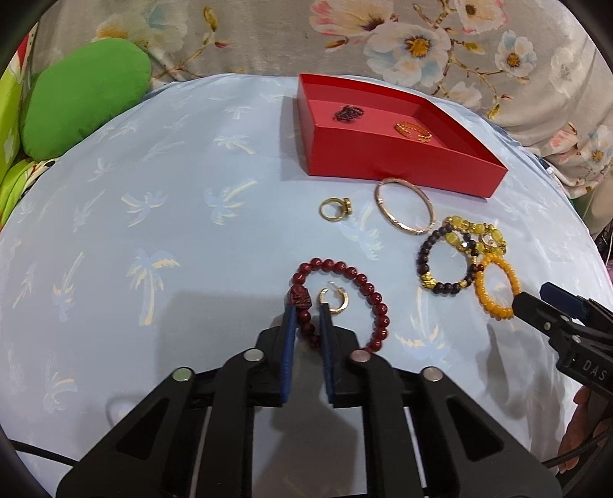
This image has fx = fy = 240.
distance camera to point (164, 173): 7.3 in.
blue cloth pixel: (153, 229)
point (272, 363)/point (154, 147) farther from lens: Point (154, 147).
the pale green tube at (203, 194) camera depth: Not visible.
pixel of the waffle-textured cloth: Not in frame.
